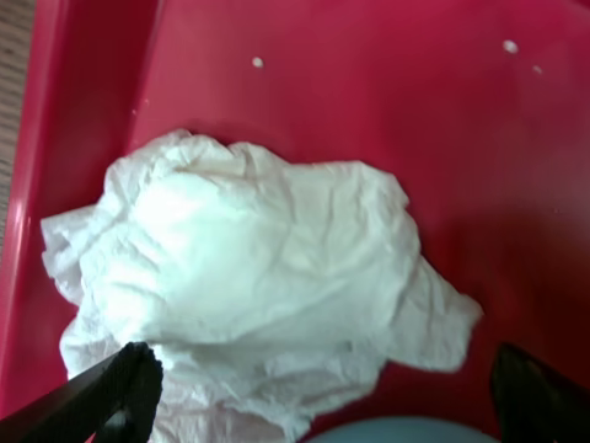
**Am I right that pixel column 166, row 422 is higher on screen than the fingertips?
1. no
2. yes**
1

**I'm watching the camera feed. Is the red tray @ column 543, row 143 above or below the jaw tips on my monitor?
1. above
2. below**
1

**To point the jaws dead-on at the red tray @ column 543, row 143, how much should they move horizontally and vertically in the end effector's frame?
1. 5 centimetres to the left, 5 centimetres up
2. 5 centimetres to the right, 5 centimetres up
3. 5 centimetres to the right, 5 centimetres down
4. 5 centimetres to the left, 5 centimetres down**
2

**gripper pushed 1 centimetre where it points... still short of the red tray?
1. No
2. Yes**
2

